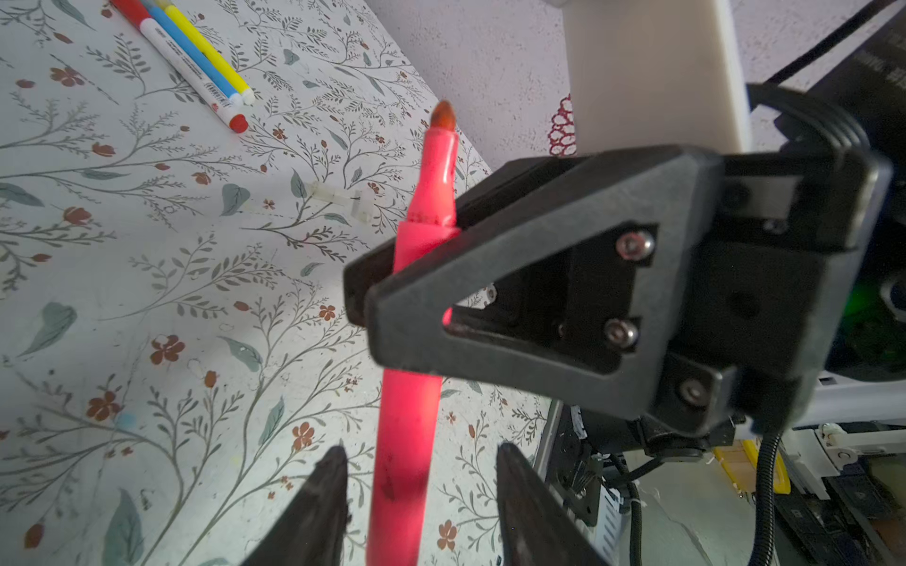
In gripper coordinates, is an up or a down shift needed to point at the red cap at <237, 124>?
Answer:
Up
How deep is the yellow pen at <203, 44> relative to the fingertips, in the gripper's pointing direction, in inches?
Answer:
About 11.5 inches
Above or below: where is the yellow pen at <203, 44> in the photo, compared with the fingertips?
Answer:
Above
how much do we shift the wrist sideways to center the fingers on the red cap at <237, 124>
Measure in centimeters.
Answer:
16.3 centimeters left
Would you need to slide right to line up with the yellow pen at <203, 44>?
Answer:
No
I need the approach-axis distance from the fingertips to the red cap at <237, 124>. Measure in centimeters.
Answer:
About 25.0 centimeters
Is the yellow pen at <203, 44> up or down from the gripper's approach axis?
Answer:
Up
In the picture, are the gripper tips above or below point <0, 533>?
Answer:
Above
